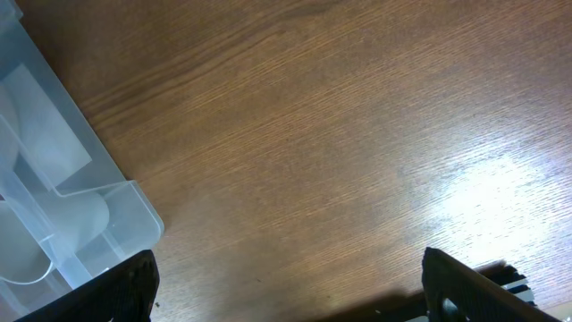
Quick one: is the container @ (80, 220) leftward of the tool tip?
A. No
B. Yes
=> B. Yes
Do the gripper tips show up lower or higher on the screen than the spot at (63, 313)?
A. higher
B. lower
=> A. higher
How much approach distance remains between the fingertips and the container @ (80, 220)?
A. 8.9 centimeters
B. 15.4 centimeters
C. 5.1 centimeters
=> B. 15.4 centimeters
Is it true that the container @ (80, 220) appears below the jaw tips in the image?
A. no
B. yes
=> A. no
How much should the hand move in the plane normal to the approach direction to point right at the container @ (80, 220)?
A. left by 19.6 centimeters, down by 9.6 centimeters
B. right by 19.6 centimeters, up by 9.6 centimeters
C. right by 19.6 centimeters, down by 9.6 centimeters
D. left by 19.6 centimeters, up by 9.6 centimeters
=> A. left by 19.6 centimeters, down by 9.6 centimeters
